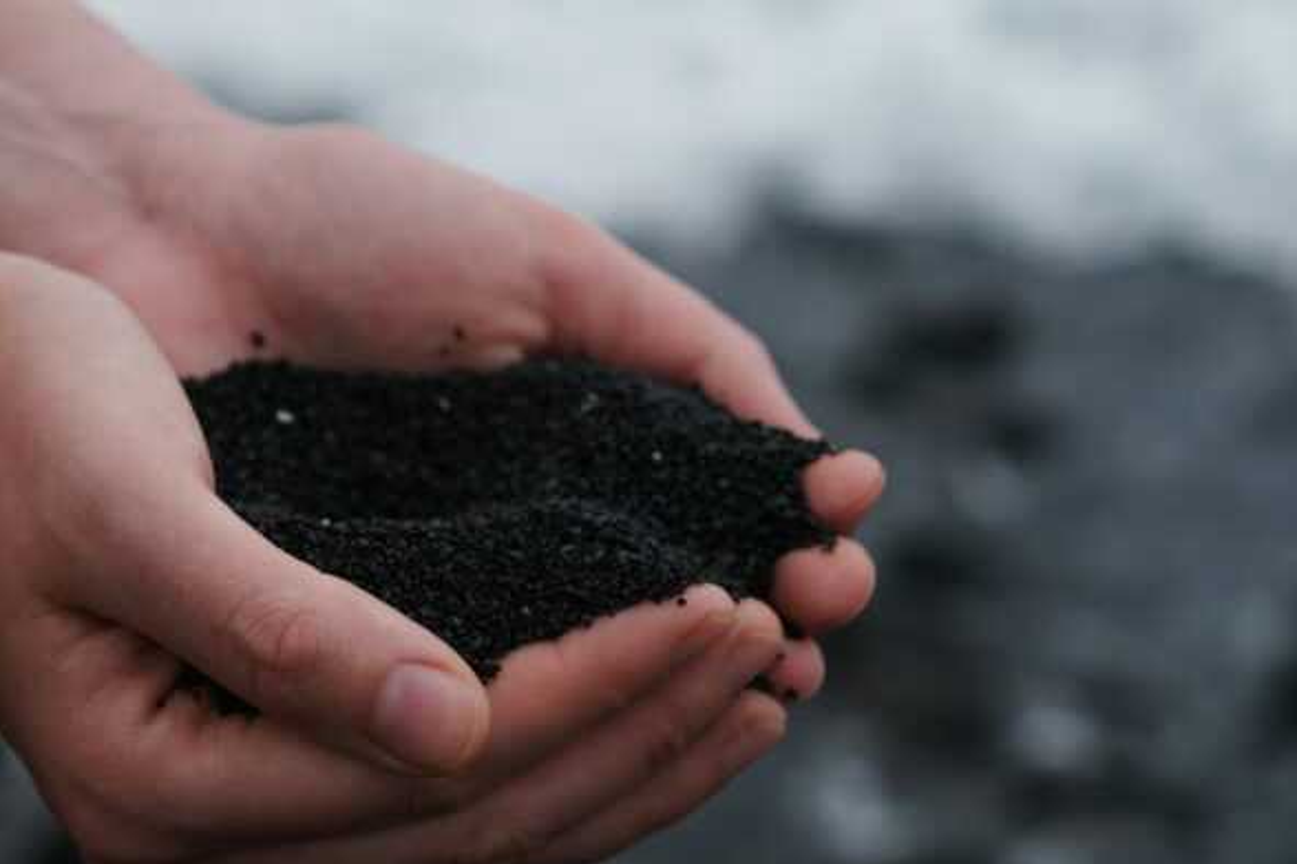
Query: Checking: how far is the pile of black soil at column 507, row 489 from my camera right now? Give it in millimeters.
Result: 487 millimeters.
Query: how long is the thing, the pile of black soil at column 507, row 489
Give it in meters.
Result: My estimate is 0.105 meters.
